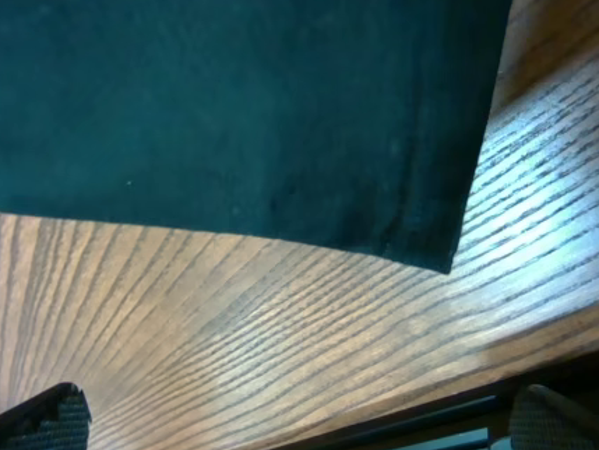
<question>Is the dark fabric at x=264, y=113 still farther away than 5 centimetres along the line the tool tip is pointing? Write 1 for yes and 0 for no.</question>
<answer>1</answer>
<question>Looking at the gripper, is the dark fabric at x=264, y=113 off to its left or its right?</question>
<answer>left</answer>
<question>In the wrist cam view, is the dark fabric at x=264, y=113 up or down from where the gripper points, and by how much (centimeters)?</question>
<answer>up 4.9</answer>
